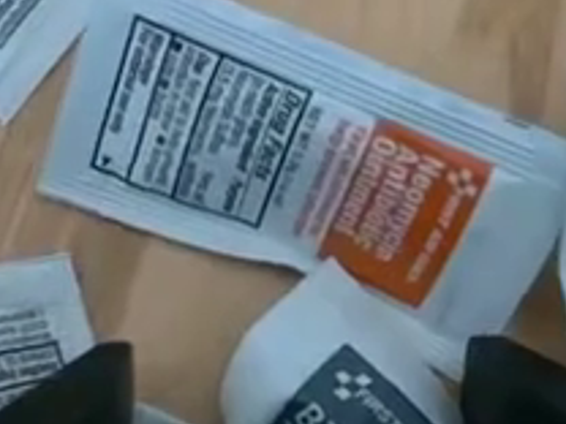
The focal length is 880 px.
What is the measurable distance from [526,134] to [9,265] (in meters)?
0.072

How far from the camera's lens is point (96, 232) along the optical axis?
11.8cm

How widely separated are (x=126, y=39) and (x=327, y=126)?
3.1cm

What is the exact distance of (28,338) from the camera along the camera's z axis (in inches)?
4.30

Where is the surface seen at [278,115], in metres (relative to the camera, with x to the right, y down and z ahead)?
(-0.001, -0.013, 0.121)

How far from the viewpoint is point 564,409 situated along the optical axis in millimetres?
85

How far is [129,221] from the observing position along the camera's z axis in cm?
11.7

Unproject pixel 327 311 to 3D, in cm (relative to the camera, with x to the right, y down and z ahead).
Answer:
(0.5, 1.3, 11.2)

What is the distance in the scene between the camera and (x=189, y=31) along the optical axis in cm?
12.4

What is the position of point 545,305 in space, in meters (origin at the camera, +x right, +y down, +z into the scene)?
(0.034, 0.012, 0.118)

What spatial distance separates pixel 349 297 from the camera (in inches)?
4.51

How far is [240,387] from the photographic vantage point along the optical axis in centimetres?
10.9

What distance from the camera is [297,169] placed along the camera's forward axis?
120 millimetres

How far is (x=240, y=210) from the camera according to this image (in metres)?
0.118

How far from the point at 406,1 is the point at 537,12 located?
19 mm

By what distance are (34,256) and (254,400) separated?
0.117ft

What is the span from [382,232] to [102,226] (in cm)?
3.7
